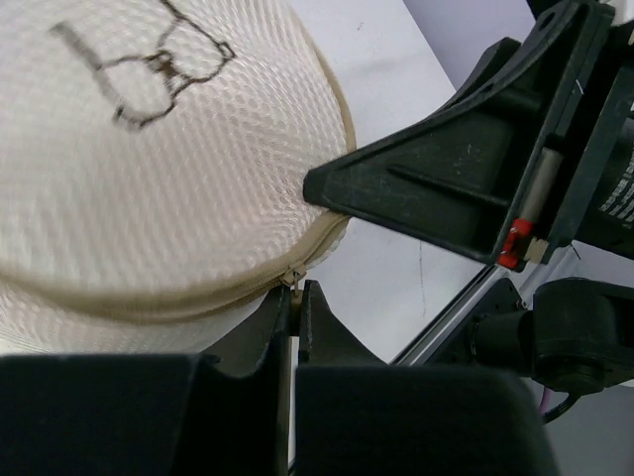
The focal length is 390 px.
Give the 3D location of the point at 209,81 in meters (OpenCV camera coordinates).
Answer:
(-0.036, -0.054, 0.132)

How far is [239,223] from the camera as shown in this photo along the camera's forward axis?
133 millimetres

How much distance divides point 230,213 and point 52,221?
0.053 metres

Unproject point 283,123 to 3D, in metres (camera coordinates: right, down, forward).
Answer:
(-0.012, -0.043, 0.144)

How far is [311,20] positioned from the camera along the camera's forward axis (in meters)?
0.441

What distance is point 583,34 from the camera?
0.133 m

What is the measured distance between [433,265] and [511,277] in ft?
0.438

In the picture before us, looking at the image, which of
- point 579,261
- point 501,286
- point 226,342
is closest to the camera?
point 226,342

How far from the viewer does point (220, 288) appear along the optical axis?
126 millimetres

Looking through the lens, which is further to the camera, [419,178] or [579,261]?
[579,261]

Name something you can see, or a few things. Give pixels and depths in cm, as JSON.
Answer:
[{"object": "bag", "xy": [149, 169], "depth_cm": 12.3}]

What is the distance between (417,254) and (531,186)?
27.4 centimetres

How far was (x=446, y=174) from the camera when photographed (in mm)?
152

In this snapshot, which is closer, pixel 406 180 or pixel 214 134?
pixel 214 134

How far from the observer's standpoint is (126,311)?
121 mm

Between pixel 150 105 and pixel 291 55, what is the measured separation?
0.197ft

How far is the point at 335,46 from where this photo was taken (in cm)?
44.9

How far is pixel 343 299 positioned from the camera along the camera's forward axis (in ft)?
1.155
